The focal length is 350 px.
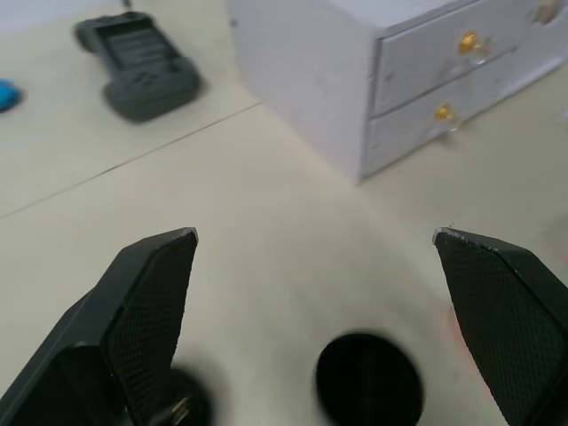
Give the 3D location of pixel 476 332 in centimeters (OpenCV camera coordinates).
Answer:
(4.5, 2.8, 8.0)

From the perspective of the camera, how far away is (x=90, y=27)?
15.50 inches

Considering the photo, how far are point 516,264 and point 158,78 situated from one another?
0.348m

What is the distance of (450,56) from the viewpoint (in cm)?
23.1

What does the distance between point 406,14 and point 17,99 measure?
40.6 cm

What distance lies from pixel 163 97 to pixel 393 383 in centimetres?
31.2

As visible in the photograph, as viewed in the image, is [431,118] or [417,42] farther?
[431,118]

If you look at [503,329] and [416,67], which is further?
[416,67]

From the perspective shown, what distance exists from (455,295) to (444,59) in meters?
0.197

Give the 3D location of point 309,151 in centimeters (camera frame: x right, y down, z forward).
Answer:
(2.4, -5.3, 31.4)

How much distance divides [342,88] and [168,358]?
0.201m

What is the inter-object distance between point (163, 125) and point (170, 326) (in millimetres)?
300

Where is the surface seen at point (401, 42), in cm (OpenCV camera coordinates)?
(6.9, -9.7, 19.8)

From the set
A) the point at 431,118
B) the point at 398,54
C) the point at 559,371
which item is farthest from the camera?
the point at 431,118

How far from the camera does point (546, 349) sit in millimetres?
59

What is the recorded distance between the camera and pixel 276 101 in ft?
1.046

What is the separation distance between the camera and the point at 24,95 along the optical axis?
38.9cm

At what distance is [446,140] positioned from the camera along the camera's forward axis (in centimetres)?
30.9

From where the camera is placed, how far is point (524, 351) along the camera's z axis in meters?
0.064

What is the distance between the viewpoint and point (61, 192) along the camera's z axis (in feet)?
0.975

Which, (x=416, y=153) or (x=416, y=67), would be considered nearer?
(x=416, y=67)

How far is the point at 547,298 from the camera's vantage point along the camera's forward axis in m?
0.061

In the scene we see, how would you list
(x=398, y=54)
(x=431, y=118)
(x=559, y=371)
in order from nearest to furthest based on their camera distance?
1. (x=559, y=371)
2. (x=398, y=54)
3. (x=431, y=118)
